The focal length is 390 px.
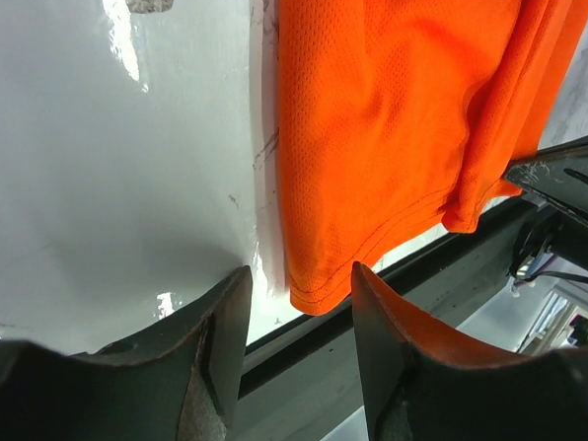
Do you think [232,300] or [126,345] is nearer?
[126,345]

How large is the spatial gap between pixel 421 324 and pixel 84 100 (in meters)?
0.092

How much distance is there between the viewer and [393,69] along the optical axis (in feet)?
0.440

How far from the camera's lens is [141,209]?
111 millimetres

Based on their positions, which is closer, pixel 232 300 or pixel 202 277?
pixel 232 300

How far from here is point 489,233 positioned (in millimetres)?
332

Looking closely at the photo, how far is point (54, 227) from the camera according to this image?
0.320 ft

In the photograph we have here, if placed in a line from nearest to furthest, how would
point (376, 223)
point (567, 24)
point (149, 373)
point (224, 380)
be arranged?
point (149, 373), point (224, 380), point (376, 223), point (567, 24)

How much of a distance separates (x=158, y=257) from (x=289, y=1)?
0.083 m

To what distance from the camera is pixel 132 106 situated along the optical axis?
0.095 m

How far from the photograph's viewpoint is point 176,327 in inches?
3.40

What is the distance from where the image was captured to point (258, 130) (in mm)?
123

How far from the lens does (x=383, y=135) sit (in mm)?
145

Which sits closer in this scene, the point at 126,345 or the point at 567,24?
the point at 126,345

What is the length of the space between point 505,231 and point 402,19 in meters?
0.285

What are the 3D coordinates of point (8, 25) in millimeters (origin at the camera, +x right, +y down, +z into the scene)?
(-54, -37, 74)

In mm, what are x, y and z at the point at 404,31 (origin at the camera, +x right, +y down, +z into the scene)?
(37, -63, 128)

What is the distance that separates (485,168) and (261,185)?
0.426 ft

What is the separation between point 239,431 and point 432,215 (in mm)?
156

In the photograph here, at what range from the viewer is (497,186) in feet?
0.857

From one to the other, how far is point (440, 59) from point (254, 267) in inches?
4.26

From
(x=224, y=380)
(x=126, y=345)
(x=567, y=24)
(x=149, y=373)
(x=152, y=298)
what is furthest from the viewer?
(x=567, y=24)

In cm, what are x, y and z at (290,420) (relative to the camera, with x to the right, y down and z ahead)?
(-0.2, 12.7, 24.3)
